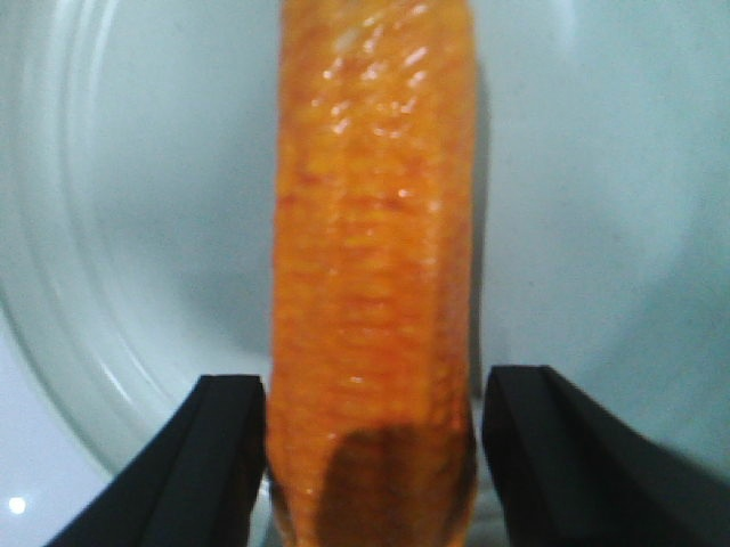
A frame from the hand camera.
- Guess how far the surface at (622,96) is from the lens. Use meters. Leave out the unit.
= 0.113
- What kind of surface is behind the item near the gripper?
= It is a smooth, pale, greyish-white round surface with a raised rim, like a plate or shallow dish.
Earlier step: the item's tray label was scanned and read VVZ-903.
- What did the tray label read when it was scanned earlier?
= The tray label read VVZ-903.
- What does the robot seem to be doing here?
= Picking up or placing corn
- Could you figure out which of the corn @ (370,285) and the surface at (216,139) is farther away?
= surface at (216,139)
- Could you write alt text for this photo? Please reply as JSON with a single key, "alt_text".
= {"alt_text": "Blurry close-up of an orange, bumpy ear of corn between two dark gripper fingers, over a pale round dish."}
